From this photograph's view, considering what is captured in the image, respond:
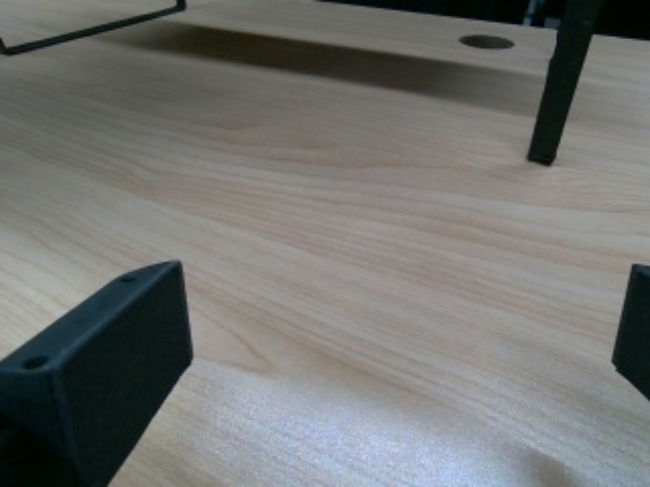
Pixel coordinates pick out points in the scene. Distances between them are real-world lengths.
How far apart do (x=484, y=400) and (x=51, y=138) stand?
343 millimetres

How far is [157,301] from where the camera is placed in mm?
85

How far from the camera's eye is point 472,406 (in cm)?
15.6

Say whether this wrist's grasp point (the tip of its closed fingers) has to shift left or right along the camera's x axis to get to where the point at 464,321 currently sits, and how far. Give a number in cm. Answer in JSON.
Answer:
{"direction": "right", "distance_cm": 4.3}

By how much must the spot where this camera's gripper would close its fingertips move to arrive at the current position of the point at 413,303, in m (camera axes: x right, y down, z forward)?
(0.022, 0.021, 0.086)

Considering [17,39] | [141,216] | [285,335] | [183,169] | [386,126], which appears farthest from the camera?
[17,39]

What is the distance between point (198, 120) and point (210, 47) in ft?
0.698

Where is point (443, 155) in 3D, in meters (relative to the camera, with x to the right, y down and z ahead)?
(0.085, -0.063, 0.309)

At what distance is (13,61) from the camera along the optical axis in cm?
48.6

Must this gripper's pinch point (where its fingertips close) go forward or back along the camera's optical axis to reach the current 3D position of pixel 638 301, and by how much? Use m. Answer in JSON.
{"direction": "back", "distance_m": 0.027}

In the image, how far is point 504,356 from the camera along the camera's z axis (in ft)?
0.568

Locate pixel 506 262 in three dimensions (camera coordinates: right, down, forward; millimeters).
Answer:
(93, 10, 218)

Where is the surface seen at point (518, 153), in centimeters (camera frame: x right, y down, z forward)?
(14.1, -6.6, 31.1)

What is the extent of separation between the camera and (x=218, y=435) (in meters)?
0.153

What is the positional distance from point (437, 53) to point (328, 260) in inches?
15.16

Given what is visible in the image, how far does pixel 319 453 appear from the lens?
5.75 inches

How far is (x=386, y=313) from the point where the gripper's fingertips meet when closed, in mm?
87

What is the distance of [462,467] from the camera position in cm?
13.9

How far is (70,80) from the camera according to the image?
441mm

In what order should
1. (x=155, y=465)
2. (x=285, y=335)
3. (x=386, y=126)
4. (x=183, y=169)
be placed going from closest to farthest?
(x=155, y=465) < (x=285, y=335) < (x=183, y=169) < (x=386, y=126)

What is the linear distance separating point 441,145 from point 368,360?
0.663 feet

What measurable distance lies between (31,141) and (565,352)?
0.372 meters

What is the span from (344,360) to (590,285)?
0.126m

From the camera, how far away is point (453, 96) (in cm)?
40.0

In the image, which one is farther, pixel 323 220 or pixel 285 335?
pixel 323 220

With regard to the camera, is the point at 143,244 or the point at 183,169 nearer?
the point at 143,244
